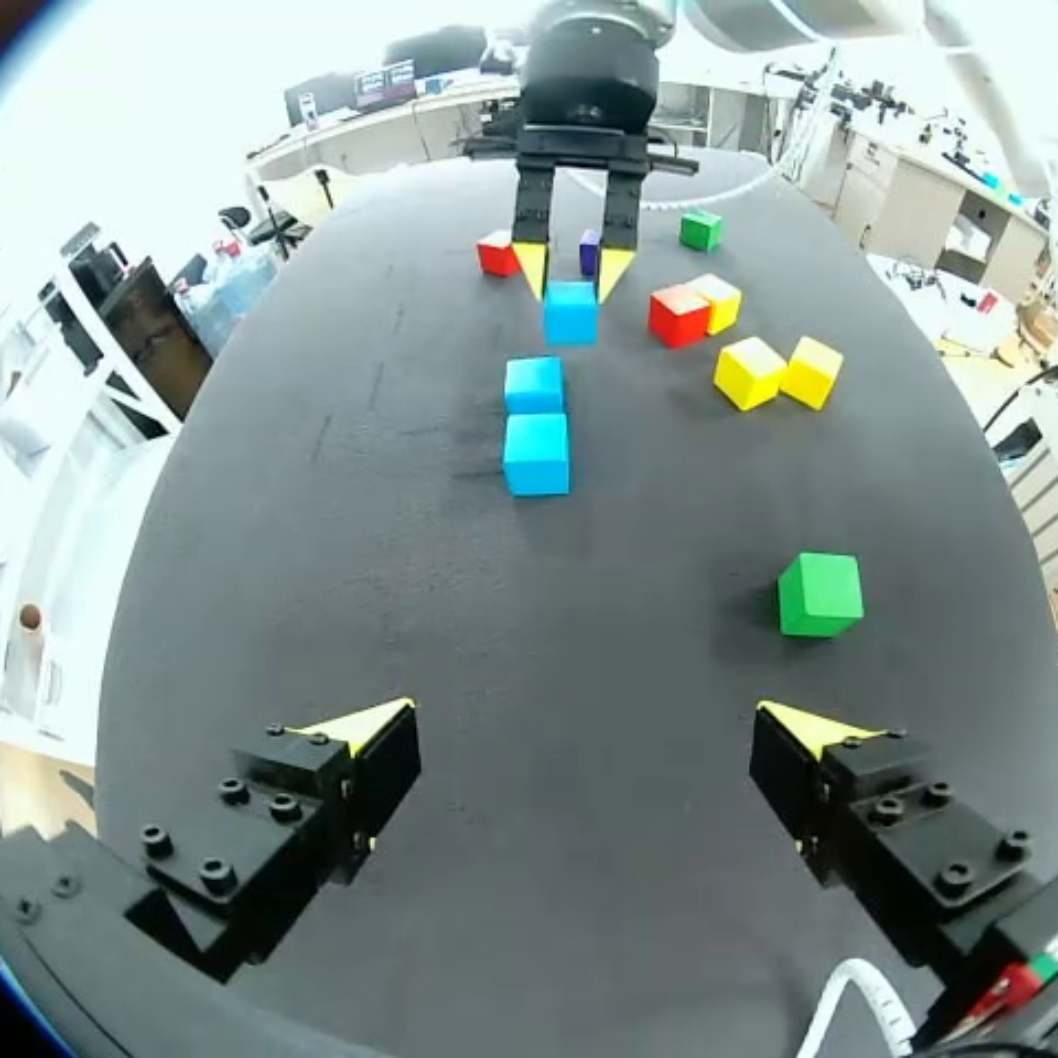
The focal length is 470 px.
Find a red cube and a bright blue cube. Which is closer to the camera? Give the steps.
Red cube: at (677, 309), depth: about 27.3 cm
Bright blue cube: at (530, 380), depth: about 24.5 cm
Compare the depths: 24.5 < 27.3
Closer to the camera: bright blue cube
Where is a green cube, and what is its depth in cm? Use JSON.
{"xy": [818, 589], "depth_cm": 18.4}
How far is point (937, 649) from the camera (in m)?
0.20
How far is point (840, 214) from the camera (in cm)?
151.2
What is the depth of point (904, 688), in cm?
18.7
